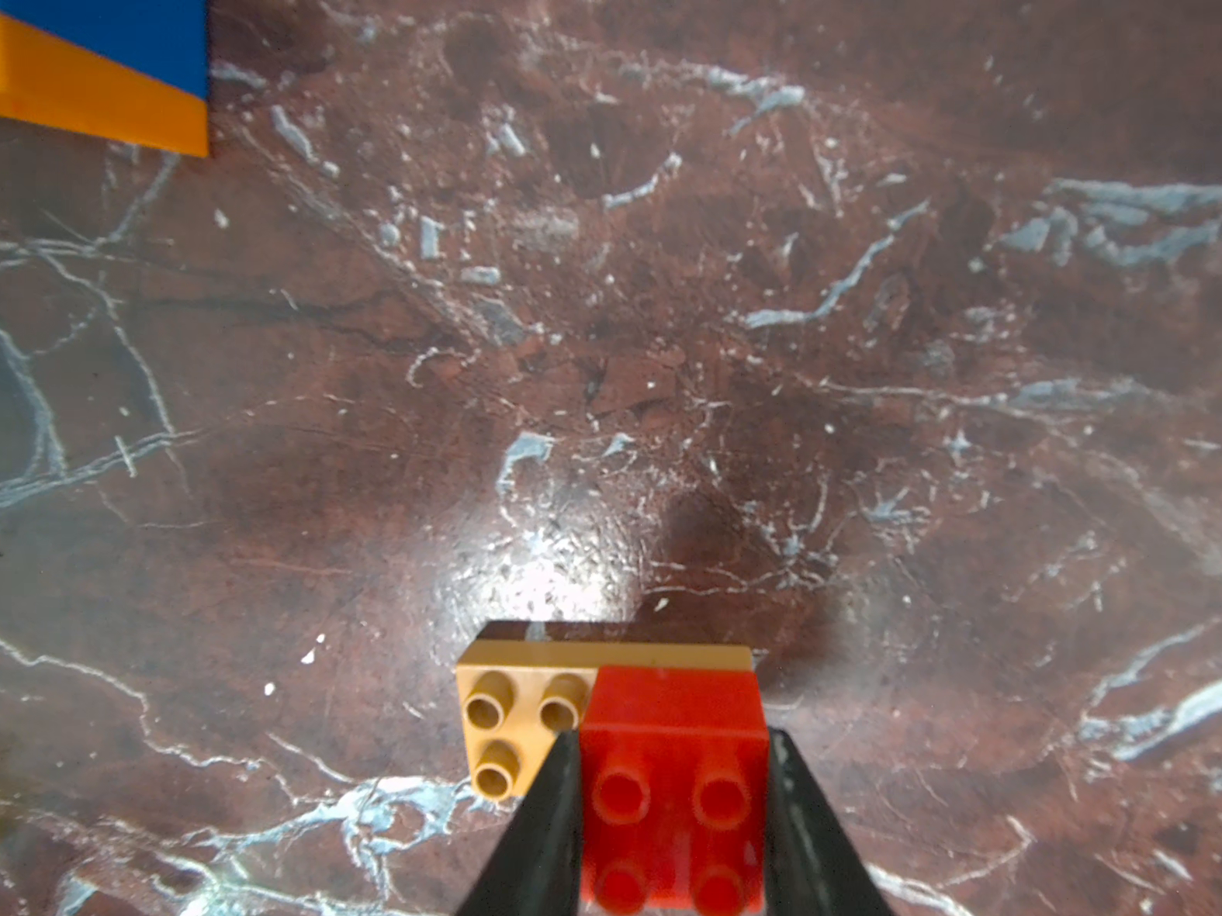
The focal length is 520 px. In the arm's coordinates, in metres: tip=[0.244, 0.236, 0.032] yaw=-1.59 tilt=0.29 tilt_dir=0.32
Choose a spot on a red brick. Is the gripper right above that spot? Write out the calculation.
Red brick: at (673, 822)
Spot straight below the gripper: (672, 755)
Gap right in the image ~ 0.002 m
Gap up in the image ~ -0.004 m
Image right, in the arm's axes = (cos(yaw), sin(yaw)) = (cos(-1.59), sin(-1.59)) = (-0.019, -1.000)
Image up, in the arm's axes = (-sin(yaw), cos(yaw)) = (1.000, -0.019)
Move = gap right * image right + gap up * image up = 0.002 * (-0.019, -1.000) + (-0.004) * (1.000, -0.019) = (-0.004, -0.002) m
Target = tip + move = (0.244, 0.236) + (-0.004, -0.002) = (0.240, 0.234) m
Length of the move = sqrt((-0.004)**2 + (-0.002)**2) = 0.004 m
Lined up (within 0.02 m)? 0.004 < 0.02, so yes
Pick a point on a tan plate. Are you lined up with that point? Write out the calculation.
Tan plate: at (517, 716)
Spot straight below the gripper: (672, 755)
Gap right in the image ~ -0.035 m
Gap up in the image ~ -0.006 m, ignoring height (the point only appears above the landing spot because of the viewpoint)
Image right, in the arm's axes = (cos(yaw), sin(yaw)) = (cos(-1.59), sin(-1.59)) = (-0.019, -1.000)
Image up, in the arm's axes = (-sin(yaw), cos(yaw)) = (1.000, -0.019)
Move = gap right * image right + gap up * image up = -0.035 * (-0.019, -1.000) + (-0.006) * (1.000, -0.019) = (-0.005, 0.035) m
Target = tip + move = (0.244, 0.236) + (-0.005, 0.035) = (0.239, 0.271) m
Length of the move = sqrt((-0.005)**2 + 0.035**2) = 0.035 m
Lined up (within 0.02 m)? 0.035 >= 0.02, so no
